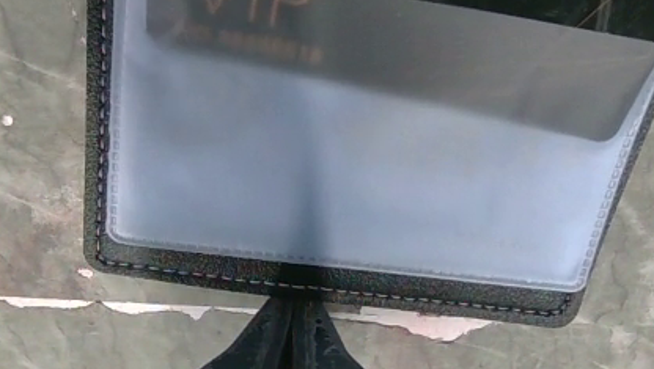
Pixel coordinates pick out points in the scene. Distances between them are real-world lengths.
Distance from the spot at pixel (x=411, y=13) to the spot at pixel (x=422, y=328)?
Estimated: 7.3 centimeters.
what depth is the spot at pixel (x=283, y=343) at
10.9 centimeters.
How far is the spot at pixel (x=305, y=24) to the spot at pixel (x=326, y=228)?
It's about 3.9 centimeters.
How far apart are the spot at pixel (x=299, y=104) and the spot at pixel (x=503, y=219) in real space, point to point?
Estimated: 4.6 centimeters.
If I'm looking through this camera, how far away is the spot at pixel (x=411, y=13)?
It's 11.5 centimeters away.
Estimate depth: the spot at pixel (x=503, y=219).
Its depth is about 13.2 centimeters.
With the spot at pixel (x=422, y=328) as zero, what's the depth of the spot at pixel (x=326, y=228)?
That's about -2.2 centimeters.
